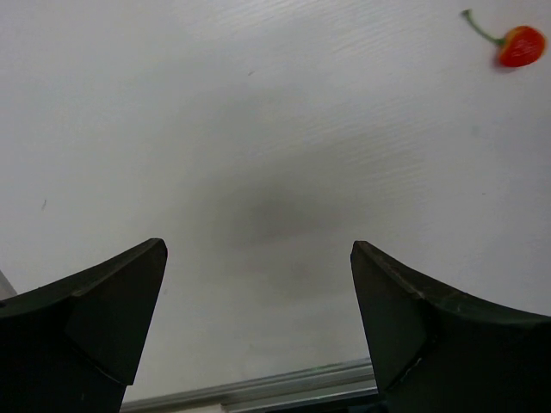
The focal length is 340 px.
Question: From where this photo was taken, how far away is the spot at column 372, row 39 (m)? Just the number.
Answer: 0.230

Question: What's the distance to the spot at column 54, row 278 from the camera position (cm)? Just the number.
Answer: 34.1

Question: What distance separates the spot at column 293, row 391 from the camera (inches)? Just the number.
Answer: 14.9

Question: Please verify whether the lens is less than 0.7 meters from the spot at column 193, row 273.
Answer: yep

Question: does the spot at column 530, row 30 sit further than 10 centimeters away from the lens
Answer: yep

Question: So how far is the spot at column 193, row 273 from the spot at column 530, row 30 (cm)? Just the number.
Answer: 31.6

